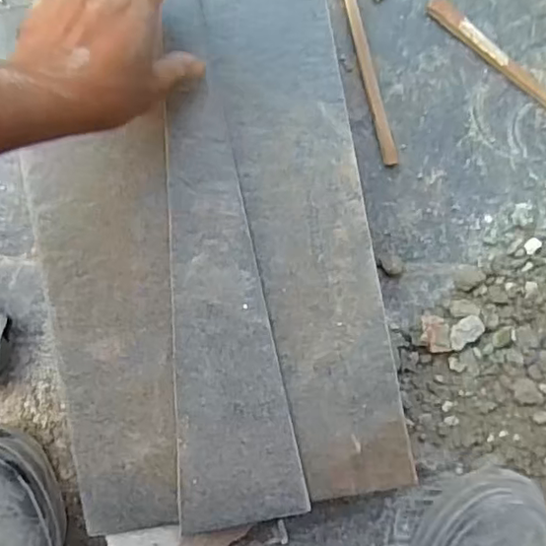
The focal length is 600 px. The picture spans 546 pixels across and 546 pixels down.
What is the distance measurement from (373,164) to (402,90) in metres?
0.068

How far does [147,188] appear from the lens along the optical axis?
0.432 metres

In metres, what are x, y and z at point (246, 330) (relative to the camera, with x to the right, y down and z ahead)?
(-0.019, 0.041, 0.431)

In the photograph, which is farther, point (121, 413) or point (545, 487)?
point (545, 487)

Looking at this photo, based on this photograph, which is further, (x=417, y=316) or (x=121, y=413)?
(x=417, y=316)

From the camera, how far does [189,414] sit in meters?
0.431

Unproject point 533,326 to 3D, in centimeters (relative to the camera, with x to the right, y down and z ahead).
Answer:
(21.7, 4.4, 53.0)

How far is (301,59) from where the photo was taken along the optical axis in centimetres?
43.4

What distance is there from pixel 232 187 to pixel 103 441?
0.210 meters

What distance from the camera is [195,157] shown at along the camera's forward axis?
0.425 m

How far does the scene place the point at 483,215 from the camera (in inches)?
20.86

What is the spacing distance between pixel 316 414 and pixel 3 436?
0.256 m

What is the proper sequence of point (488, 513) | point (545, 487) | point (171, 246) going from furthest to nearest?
point (545, 487) > point (488, 513) > point (171, 246)

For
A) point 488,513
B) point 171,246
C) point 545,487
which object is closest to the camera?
point 171,246

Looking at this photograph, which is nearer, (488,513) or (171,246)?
(171,246)

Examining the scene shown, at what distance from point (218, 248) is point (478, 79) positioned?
0.276m

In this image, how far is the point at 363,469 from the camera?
450 millimetres

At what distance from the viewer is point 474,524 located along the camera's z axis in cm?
48.6

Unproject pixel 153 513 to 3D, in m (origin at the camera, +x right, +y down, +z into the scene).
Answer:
(-0.090, 0.180, 0.447)

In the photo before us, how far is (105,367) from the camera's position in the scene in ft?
1.430

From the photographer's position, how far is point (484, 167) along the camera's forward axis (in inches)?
20.84

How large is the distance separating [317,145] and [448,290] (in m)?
0.183

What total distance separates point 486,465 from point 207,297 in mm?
284
